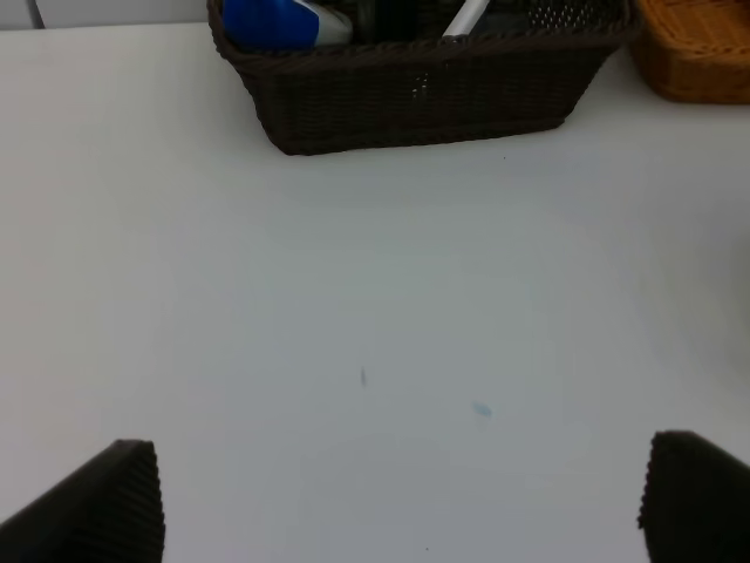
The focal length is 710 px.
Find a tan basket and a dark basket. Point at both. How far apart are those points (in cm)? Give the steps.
Tan basket: pixel (699, 52), depth: about 54.6 cm
Dark basket: pixel (422, 94), depth: about 50.1 cm
Gap in the image plane: about 21.7 cm
Depth gap = 54.6 - 50.1 = 4.5 cm
Total distance = sqrt(gap in the image plane^2 + depth gap^2) = sqrt(21.7^2 + 4.5^2) = 22.2 cm
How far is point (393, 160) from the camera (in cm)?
53.6
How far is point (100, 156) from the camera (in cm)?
52.1
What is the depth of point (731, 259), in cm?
49.3
